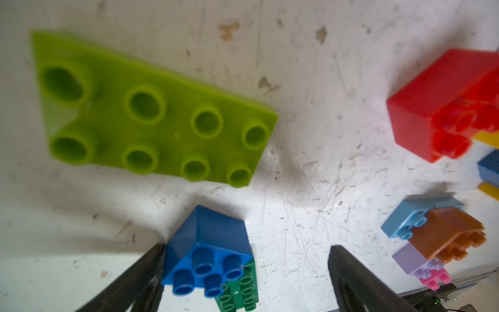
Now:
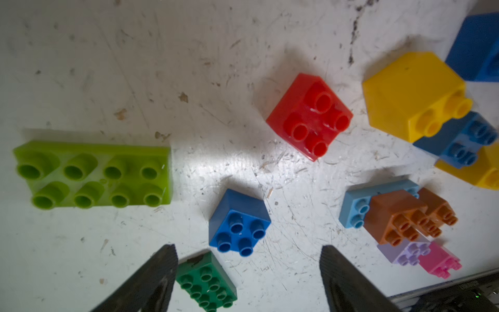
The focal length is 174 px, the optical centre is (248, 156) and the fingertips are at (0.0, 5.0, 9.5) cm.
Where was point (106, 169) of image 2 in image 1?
[199, 114]
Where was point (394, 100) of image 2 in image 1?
out of view
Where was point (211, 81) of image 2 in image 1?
[364, 22]
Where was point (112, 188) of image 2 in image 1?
[192, 148]
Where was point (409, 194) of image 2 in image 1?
[463, 212]
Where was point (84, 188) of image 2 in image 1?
[150, 138]
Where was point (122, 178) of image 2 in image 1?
[215, 136]
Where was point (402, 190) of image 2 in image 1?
[453, 207]
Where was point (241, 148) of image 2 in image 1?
[344, 130]
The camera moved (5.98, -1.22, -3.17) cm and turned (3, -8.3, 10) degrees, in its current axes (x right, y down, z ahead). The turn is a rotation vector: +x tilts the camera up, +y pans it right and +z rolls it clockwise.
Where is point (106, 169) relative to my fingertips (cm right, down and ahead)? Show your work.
Match in image 1: (199, 114)
Lens distortion: small
Corrected for the turn = (199, 114) rotated by (-3, 8.3, -10) degrees = (220, 131)
Disparity in x = 220 - 106 = 114 px
Pixels from centre = 220 - 248 = -28 px
Depth = (focal length × move right - pixels from centre × move ahead) / disparity = (174 × 5.98 - (-28) × (-3.17)) / 114 = (1040.52 - 88.76) / 114 = 951.76 / 114 = 8.3 cm
Right of the camera = (x - centre x) × depth / focal length = (106 - 248) × 8.3 / 174 = -6.8 cm
Down from the camera = (y - centre y) × depth / focal length = (169 - 156) × 8.3 / 174 = 0.6 cm
From the fingertips = (right, down, depth) - fingertips = (-6.8, 0.6, 8.3) - (0.0, 5.0, 9.5) = (-6.8, -4.4, -1.2) cm
Is that point where the fingertips would close? no
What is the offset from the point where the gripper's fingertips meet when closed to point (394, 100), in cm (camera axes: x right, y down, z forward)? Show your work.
Match in image 1: out of view, so can't triangulate
Depth ≈ 9.4 cm
Right of the camera ≈ 7.9 cm
Down from the camera ≈ -2.8 cm
From the fingertips = (right, down, depth) - fingertips = (7.9, -2.8, 9.4) - (0.0, 5.0, 9.5) = (7.9, -7.8, -0.1) cm
Is that point where the fingertips would close? no
